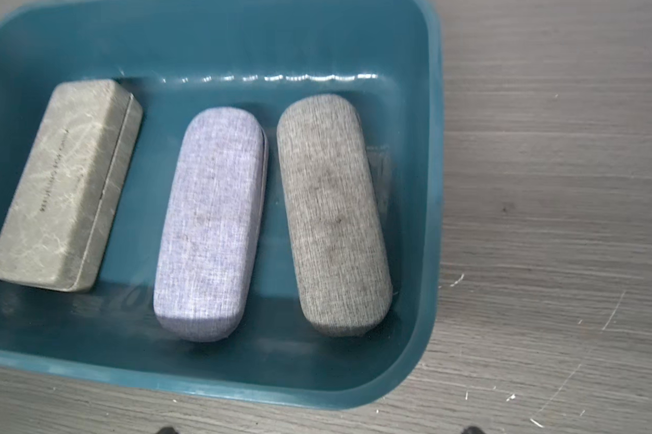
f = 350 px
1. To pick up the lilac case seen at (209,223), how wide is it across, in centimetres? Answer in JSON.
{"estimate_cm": 6.2}
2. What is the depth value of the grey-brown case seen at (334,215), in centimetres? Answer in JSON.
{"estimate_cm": 21.2}
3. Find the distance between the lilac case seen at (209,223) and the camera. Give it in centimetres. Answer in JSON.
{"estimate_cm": 22.8}
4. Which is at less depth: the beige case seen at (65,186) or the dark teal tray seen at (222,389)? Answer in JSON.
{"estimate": "dark teal tray"}
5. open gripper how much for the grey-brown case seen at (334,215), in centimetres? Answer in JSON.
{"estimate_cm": 5.6}
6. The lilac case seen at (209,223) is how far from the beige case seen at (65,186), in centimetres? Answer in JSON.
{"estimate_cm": 11.4}
